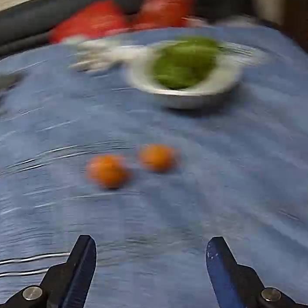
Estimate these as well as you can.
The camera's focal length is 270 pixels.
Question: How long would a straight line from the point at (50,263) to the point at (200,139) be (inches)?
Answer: 9.1 in

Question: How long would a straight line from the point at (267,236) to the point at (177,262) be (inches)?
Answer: 3.5 in

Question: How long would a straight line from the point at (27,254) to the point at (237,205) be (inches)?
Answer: 8.8 in

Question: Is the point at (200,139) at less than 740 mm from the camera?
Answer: Yes

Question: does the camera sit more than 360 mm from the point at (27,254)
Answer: No

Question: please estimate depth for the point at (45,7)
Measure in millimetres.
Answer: 1292 mm

